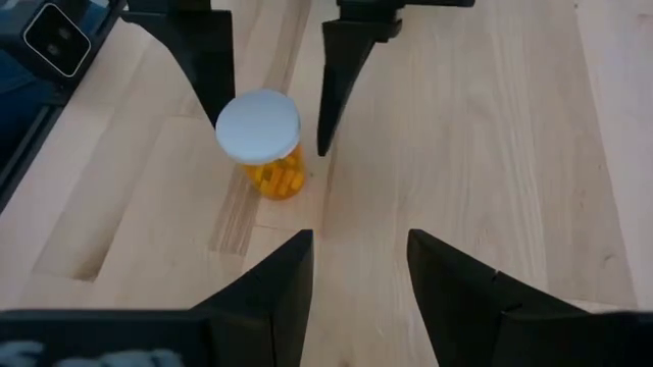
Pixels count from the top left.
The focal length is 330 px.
(1) lateral offset of the white cap from the gripper fingers? No need to be exact.
Solution: left 0.05 meters
(2) How far in front of the end effector tip, along its axis, is the white cap? No need to be exact.
Solution: 0.08 meters
